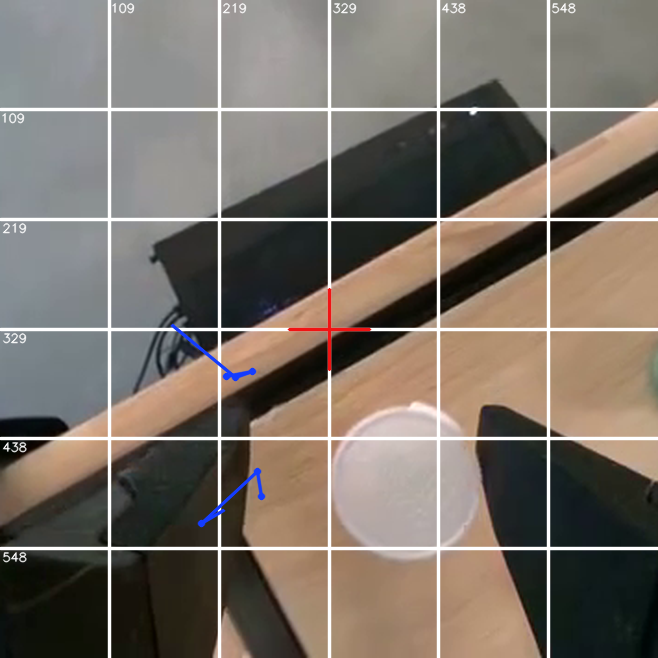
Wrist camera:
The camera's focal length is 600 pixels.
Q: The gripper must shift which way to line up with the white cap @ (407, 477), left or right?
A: right
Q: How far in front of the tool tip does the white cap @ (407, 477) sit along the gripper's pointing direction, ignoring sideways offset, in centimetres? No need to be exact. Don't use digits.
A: four centimetres
